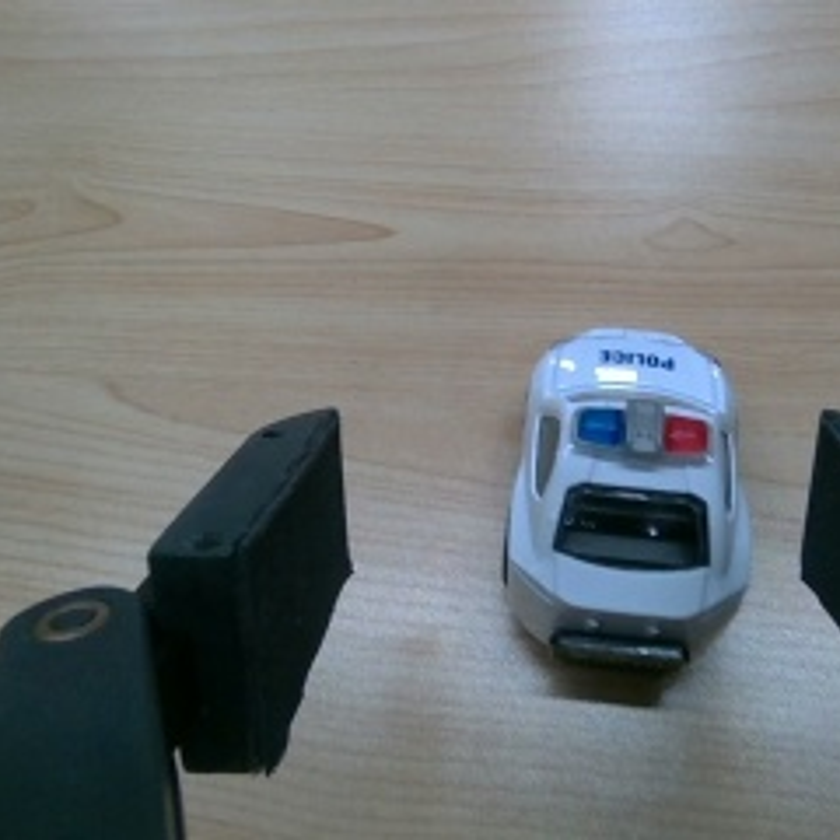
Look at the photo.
what depth is the small white toy police car at
(1) 11.9 centimeters
(2) 6.5 centimeters
(3) 2.0 centimeters
(4) 3.6 centimeters
Answer:
1
Set the gripper width for the small white toy police car: how wide is it?
(1) 3.9 centimeters
(2) 2.0 centimeters
Answer:
1
